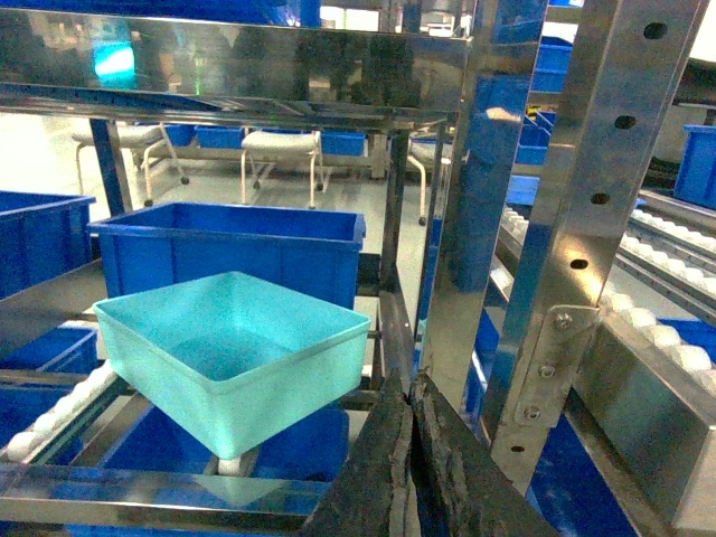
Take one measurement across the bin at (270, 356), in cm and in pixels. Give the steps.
True span ≈ 31.5 cm
Opposite edges: (134, 387), (366, 335)
Span in pixels = √((366 - 134)² + (387 - 335)²) = 238 px
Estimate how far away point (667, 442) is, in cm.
26.3
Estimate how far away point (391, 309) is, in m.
0.906
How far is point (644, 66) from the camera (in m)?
0.257
